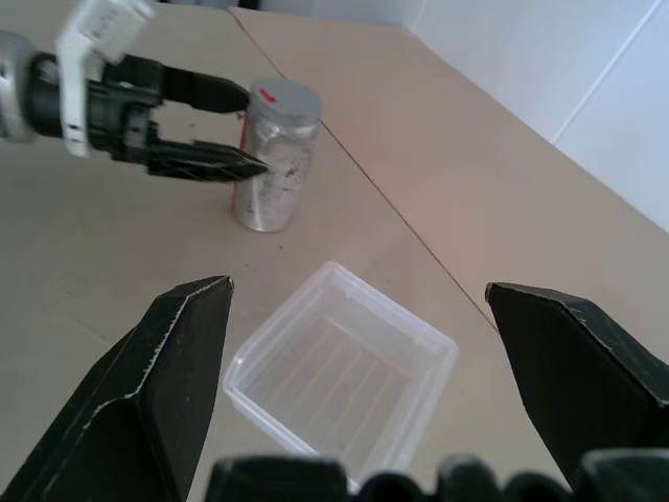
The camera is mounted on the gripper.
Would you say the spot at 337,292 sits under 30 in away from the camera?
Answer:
Yes.
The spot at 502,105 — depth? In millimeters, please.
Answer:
726 mm.
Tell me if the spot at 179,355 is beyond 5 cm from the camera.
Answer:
Yes.
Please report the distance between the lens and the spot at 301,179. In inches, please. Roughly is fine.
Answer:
12 in.
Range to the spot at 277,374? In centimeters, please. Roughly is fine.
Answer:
25 cm.
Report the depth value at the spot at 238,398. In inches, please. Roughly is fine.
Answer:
9 in.
